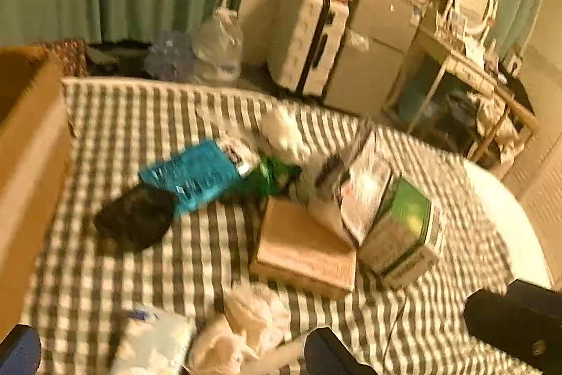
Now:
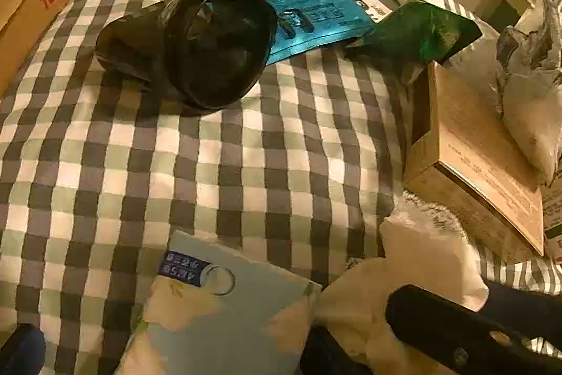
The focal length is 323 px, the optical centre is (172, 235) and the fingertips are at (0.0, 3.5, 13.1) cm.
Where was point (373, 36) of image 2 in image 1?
[234, 189]
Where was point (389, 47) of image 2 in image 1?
[248, 191]
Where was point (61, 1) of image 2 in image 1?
[65, 177]
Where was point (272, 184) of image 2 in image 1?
[175, 281]
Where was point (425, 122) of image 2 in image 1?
[259, 236]
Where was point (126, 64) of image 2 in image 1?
[106, 228]
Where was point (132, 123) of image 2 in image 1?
[112, 257]
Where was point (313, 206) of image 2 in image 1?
[194, 289]
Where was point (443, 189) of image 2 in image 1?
[264, 270]
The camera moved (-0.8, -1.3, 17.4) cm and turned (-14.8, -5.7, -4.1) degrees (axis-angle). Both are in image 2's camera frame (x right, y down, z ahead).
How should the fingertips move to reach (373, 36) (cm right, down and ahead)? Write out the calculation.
Same point in image 1: (234, 189)
Lens distortion: too large to triangulate
Estimated depth ≈ 13.4 cm
Right of the camera ≈ 11.7 cm
Down from the camera ≈ -11.6 cm
From the fingertips = (right, down, depth) - fingertips = (11.7, -11.6, 13.4) - (0.0, 3.5, 13.1) = (11.7, -15.1, 0.3) cm
Between the fingers? no
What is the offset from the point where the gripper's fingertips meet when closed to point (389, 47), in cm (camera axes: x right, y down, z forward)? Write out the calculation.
Same point in image 1: (248, 191)
Lens distortion: too large to triangulate
Estimated depth ≈ 13.4 cm
Right of the camera ≈ 12.8 cm
Down from the camera ≈ -11.1 cm
From the fingertips = (right, down, depth) - fingertips = (12.8, -11.1, 13.4) - (0.0, 3.5, 13.1) = (12.8, -14.6, 0.3) cm
Between the fingers? no
